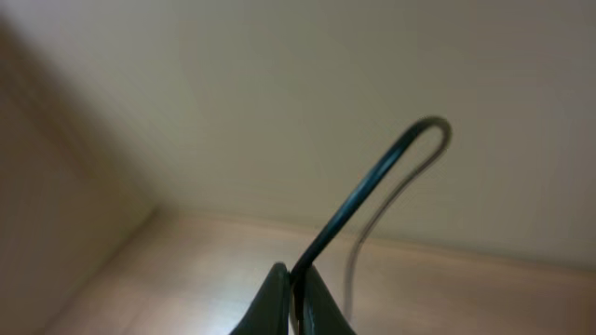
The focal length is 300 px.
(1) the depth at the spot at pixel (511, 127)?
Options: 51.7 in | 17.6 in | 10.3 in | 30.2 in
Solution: 17.6 in
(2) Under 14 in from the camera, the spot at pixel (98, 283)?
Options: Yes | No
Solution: No
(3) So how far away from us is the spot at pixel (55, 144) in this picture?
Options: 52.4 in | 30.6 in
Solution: 30.6 in
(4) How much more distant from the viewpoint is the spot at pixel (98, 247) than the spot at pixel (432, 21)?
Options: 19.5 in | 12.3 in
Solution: 19.5 in
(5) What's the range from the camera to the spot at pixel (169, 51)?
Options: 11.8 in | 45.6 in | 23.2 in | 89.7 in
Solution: 23.2 in
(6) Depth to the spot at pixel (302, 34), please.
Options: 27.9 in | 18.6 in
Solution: 18.6 in
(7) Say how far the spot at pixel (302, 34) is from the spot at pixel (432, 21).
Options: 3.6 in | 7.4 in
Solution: 7.4 in
